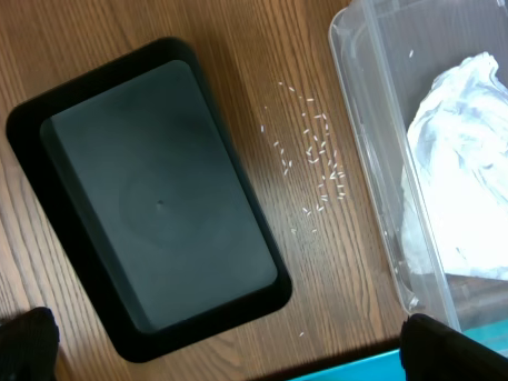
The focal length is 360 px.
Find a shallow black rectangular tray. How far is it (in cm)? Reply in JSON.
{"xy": [147, 337], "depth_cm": 39.2}
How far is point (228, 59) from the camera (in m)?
0.350
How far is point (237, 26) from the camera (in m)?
0.346
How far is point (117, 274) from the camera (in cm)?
38.4
